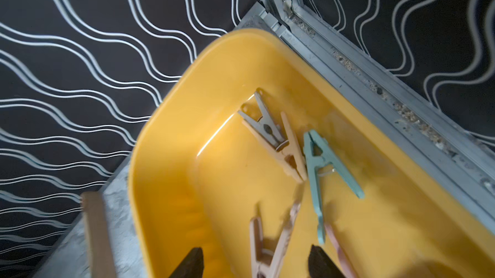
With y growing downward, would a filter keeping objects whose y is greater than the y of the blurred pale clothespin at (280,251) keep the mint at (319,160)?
no
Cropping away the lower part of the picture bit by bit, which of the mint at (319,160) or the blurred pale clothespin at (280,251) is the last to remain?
the mint
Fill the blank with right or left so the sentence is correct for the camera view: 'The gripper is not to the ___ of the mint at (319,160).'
right
